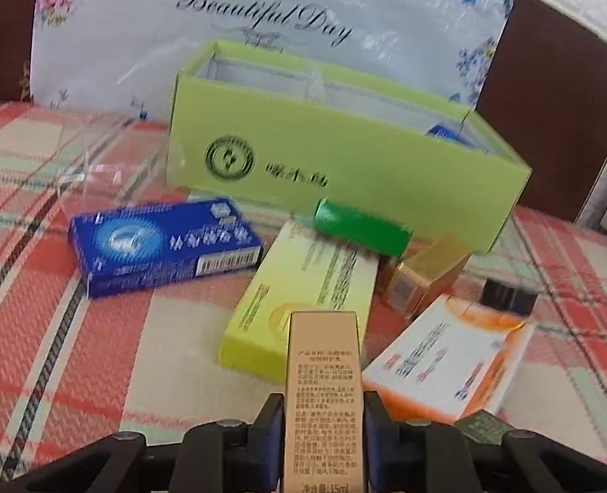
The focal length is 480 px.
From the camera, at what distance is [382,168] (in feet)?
1.122

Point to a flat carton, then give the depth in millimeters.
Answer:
(163, 246), 261 millimeters

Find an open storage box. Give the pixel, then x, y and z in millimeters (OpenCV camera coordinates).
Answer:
(344, 169), at (30, -57, 344)

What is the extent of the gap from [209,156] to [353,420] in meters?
0.256

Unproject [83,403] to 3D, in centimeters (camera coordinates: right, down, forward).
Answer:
(-9.8, 6.7, 18.3)

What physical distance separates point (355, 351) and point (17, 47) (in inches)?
19.42

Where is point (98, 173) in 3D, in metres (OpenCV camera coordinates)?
(-0.158, -0.058, 0.336)

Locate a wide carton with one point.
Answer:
(449, 360)

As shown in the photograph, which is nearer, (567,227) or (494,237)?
(494,237)

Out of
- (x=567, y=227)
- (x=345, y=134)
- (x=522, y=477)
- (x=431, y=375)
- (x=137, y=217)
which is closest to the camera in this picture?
(x=522, y=477)

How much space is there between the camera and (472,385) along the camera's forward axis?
0.674 ft

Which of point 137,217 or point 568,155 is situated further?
point 568,155

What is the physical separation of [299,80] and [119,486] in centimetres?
43.6

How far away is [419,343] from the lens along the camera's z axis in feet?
0.769

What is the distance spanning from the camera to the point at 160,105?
46.7 cm

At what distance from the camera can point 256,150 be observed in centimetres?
33.4

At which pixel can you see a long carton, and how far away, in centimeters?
[300, 297], 25.2 centimeters

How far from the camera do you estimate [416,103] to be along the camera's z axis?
0.466 meters

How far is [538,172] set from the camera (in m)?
0.524

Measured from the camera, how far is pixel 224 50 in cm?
43.6

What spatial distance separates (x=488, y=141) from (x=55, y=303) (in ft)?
1.252
